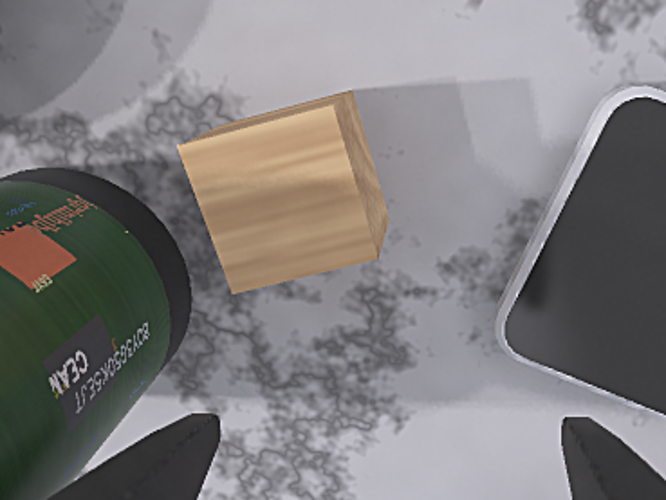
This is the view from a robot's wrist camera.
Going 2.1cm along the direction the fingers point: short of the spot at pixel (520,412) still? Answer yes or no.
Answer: yes
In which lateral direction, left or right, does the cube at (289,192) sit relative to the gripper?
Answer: left
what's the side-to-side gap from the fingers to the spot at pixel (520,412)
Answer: 3.0cm to the right
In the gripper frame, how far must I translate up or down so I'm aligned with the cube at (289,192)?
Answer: 4.4cm up
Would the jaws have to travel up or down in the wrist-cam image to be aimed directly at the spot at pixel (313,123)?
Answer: up
